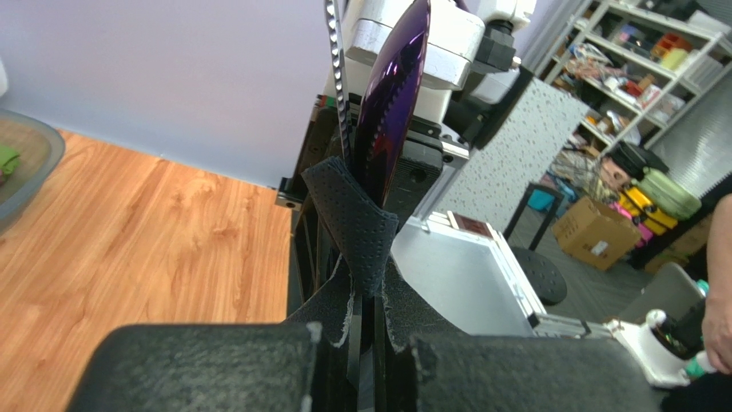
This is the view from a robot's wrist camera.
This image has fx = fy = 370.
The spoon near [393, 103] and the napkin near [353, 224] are 1.3 in apart.
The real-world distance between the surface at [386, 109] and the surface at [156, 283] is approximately 20.9 in.
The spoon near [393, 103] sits 3.7 in from the camera.
